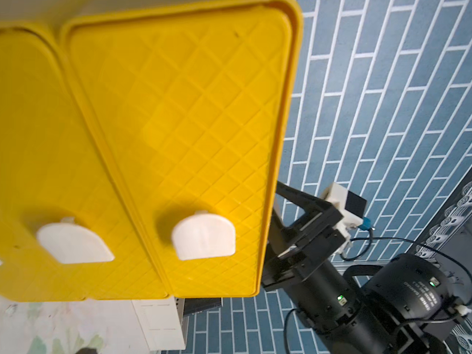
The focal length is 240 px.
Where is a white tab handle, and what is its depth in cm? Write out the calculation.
Position in the image: (203, 236)
Edges: (170, 238), (235, 232)
Apparent size = sqrt((235 - 170)^2 + (238 - 232)^2) = 65 px
Actual size: about 3.4 cm
Distance from the camera = focal length * actual size / apparent size = 240 * 3.4 / 65 = 12.6 cm
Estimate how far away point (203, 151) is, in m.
0.099
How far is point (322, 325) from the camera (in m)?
0.228
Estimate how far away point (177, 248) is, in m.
0.134
